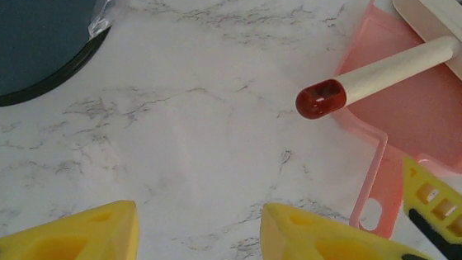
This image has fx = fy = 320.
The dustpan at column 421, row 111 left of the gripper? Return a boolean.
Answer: false
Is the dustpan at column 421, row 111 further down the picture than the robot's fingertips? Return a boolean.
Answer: false
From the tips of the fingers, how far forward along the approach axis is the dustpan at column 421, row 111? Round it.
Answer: 7 inches
